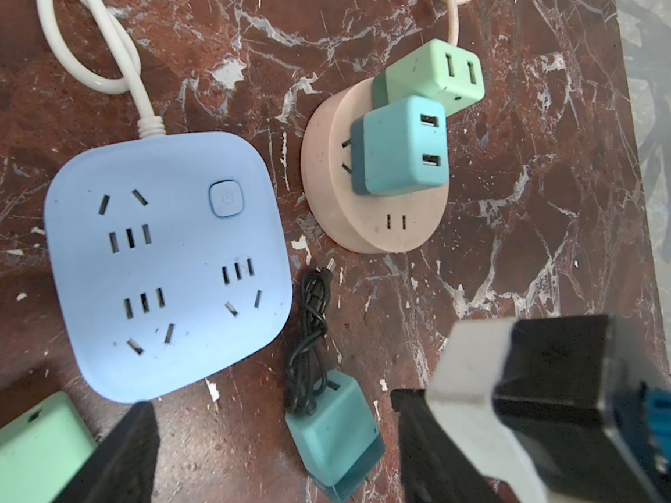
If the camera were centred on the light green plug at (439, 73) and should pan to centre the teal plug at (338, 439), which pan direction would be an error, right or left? right
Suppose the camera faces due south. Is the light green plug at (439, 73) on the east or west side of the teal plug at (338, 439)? west
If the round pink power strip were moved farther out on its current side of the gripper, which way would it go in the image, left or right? right
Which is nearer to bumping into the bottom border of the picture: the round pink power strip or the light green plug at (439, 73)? the round pink power strip
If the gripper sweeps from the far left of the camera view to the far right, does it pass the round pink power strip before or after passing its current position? after
